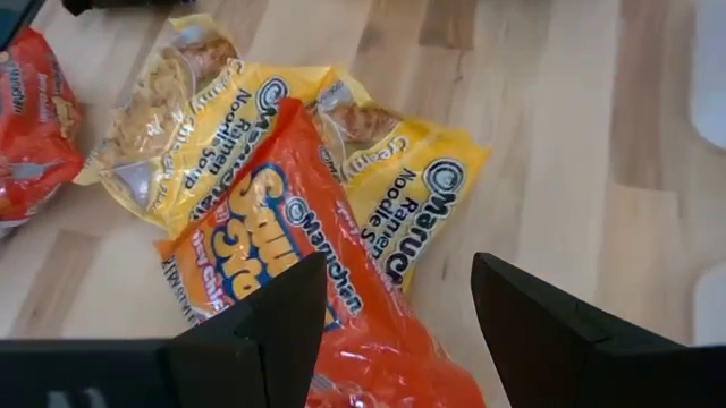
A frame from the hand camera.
Along where the gripper points, the separation between its tips and the yellow packet at [406, 162] is 11 cm.
The alignment correction needed for the yellow packet at [406, 162] in the gripper's own frame is 1 cm to the right and 0 cm up.
